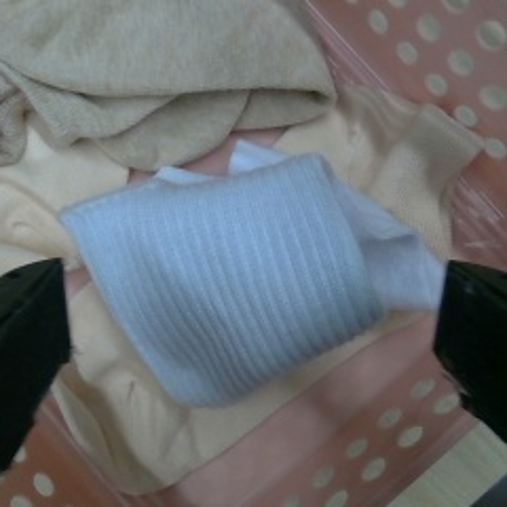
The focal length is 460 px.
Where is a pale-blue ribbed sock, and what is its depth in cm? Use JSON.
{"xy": [241, 277], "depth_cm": 11.6}
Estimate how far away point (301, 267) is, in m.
0.11
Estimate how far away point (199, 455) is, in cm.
17.2
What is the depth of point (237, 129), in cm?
17.6
